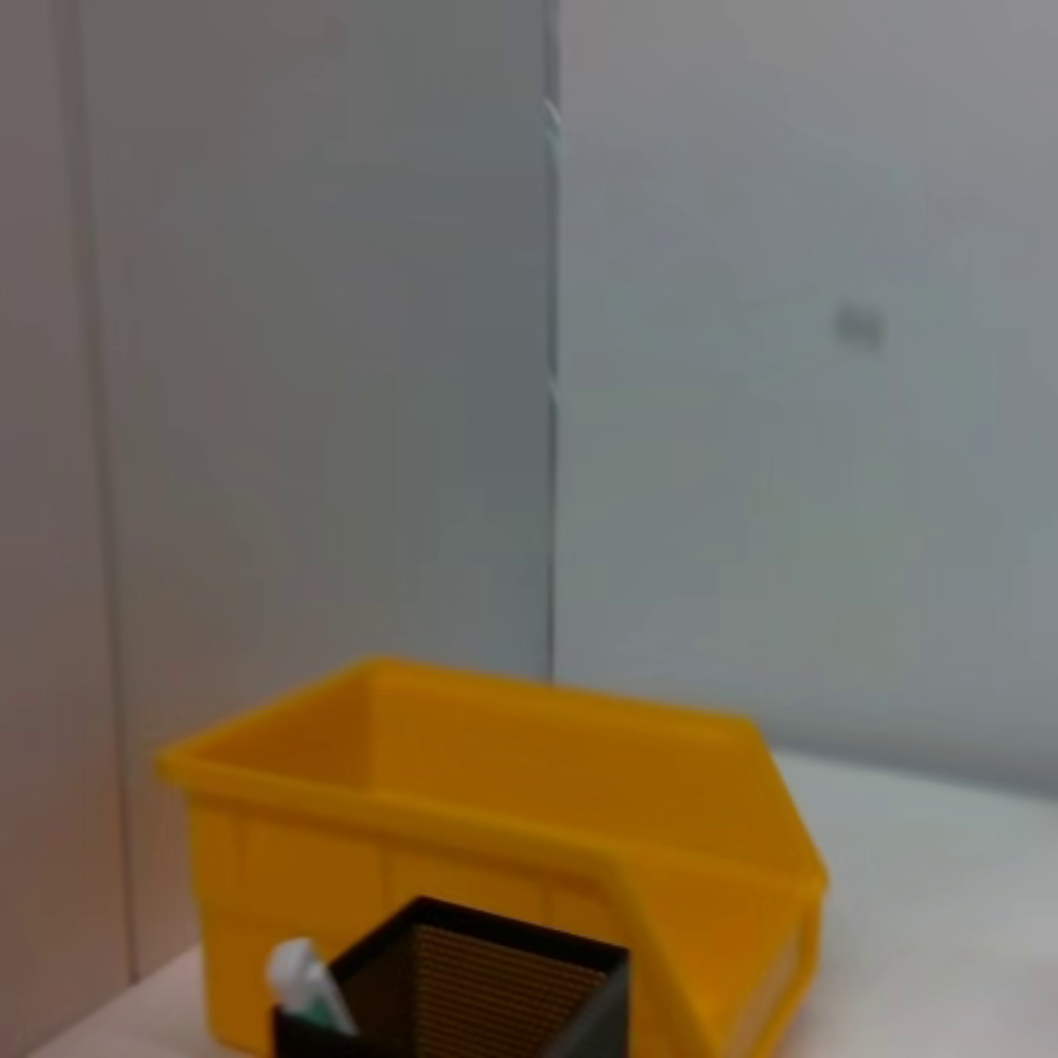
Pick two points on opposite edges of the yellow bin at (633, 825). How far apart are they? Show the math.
True size ≈ 24.0 cm
Edges: (193, 855), (822, 863)
Size in pixels = √((822 - 193)² + (863 - 855)²) = 629 px
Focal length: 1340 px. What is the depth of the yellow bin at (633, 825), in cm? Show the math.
Depth = focal length × true size / size in pixels = 1340 × 24.0 / 629 = 51.1 cm
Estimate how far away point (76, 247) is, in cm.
49.4
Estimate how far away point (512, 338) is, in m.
0.826
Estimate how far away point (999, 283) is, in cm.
78.2
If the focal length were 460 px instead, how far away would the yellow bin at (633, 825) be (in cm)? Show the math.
Depth = focal length × true size / size in pixels = 460 × 24.0 / 629 = 17.6 cm
